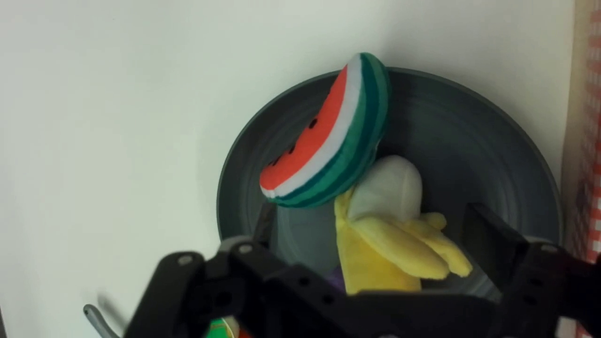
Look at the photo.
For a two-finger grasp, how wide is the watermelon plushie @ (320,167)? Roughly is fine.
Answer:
I'd put it at 5 cm.
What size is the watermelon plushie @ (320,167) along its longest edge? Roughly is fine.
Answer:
Roughly 11 cm at its longest.
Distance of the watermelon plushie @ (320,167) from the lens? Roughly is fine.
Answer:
It's roughly 21 cm from the lens.
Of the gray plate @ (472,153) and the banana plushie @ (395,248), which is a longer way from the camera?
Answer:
Farther: the gray plate
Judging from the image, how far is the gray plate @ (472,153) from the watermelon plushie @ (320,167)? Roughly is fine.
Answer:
roughly 12 cm
